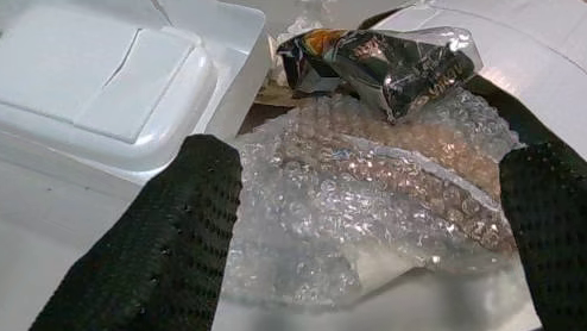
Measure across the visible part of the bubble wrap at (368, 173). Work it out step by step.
True size ≈ 6.8 cm
Endpoints: (365, 107), (374, 288)
Size in the image = √((374 - 365)² + (288 - 107)²) = 181 px
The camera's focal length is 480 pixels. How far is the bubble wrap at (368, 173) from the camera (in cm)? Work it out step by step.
Distance = focal length × true size / size in the image = 480 × 6.8 / 181 = 18.0 cm
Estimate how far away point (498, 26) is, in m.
0.27
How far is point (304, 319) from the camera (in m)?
0.17
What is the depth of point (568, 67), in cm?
24.8
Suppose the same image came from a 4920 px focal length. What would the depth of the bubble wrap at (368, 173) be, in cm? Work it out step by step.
Distance = focal length × true size / size in the image = 4920 × 6.8 / 181 = 184.8 cm
